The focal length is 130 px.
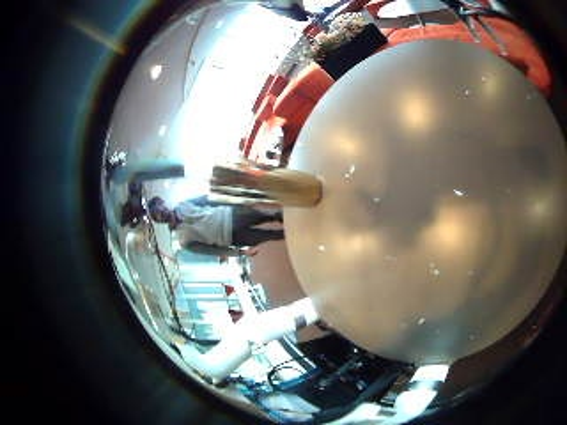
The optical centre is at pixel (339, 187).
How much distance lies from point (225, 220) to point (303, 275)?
2.962 ft

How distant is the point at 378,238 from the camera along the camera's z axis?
25.0 centimetres

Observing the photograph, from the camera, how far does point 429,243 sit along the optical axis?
186 mm

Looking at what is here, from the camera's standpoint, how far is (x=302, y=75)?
100.2 cm

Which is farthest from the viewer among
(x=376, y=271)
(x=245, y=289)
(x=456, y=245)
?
(x=245, y=289)

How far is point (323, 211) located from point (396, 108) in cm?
31.7

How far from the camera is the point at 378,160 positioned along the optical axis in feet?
0.901

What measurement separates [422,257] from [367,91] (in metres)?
0.415

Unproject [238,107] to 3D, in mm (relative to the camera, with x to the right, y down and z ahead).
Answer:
(-3647, -2866, 3510)

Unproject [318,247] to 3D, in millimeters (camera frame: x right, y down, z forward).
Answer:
(-64, 172, 360)

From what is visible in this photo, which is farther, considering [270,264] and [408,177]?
[270,264]

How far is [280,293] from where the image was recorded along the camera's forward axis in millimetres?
1824

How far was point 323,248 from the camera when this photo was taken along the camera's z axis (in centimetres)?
34.6

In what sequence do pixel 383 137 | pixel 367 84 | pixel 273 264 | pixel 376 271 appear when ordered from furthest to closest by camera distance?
pixel 273 264
pixel 367 84
pixel 383 137
pixel 376 271

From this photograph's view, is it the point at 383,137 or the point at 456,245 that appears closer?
the point at 456,245

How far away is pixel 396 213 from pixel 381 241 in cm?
6.3

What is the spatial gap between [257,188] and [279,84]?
15.495 ft

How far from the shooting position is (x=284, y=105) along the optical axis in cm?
128.7

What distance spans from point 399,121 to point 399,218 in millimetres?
200

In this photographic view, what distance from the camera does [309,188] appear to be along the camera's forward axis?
0.344 metres

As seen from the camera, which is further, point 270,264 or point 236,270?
point 236,270

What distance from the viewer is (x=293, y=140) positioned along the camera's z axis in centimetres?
194.9

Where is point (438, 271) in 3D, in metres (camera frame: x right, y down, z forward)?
(0.165, 0.142, 0.165)
